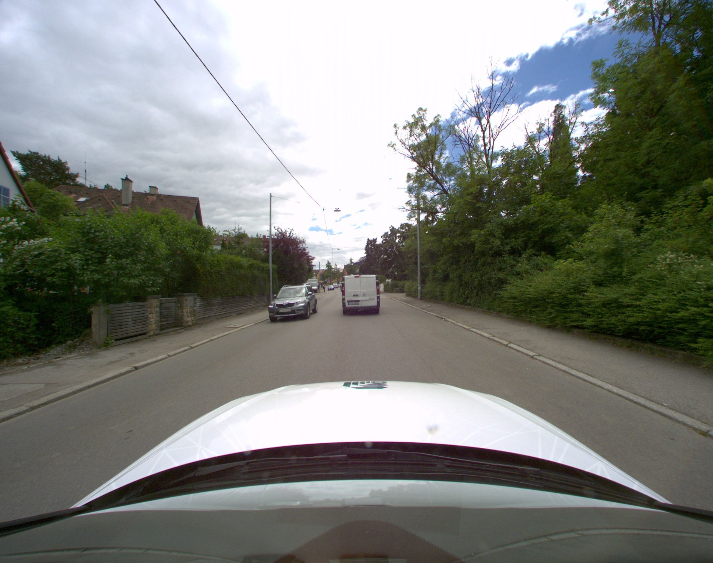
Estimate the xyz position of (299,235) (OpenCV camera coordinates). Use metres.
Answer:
(-5.76, -4.03, 24.73)

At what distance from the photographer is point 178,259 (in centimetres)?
980

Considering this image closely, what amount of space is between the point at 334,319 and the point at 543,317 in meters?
7.48

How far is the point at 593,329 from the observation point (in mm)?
6478

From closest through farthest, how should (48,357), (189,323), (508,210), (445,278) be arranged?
(48,357)
(189,323)
(508,210)
(445,278)

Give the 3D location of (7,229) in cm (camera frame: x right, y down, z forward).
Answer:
(-779, -111, 586)

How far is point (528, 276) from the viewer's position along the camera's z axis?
29.0 feet

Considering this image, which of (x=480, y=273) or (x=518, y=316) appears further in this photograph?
(x=480, y=273)

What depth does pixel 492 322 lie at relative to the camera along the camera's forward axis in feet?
30.3

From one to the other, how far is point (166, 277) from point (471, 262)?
13.1 m

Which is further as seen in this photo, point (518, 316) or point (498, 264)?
point (498, 264)

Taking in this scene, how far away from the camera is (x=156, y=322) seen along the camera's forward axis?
848 cm

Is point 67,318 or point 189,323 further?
point 189,323

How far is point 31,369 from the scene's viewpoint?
4.98 metres

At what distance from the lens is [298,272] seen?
2733 cm

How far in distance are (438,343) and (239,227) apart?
2591 cm

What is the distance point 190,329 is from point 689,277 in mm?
12958

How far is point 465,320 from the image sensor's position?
32.6 ft

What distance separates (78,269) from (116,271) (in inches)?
27.6

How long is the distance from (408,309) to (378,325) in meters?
6.17

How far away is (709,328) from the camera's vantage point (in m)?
4.23

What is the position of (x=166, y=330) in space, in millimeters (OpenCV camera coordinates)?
(-6621, 1679, 9033)

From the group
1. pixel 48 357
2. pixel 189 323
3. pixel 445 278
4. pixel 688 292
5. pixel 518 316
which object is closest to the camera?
pixel 688 292
